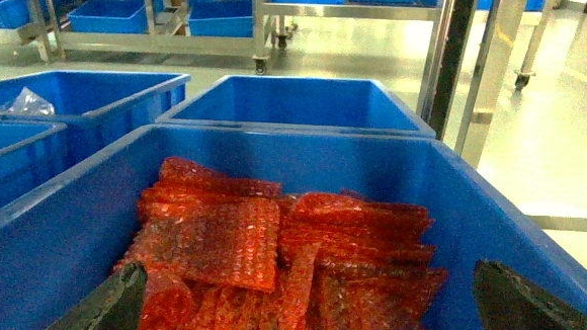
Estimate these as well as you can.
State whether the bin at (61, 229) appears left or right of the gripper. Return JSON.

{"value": "left"}

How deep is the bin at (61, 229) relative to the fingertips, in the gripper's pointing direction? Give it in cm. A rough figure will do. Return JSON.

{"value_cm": 17}

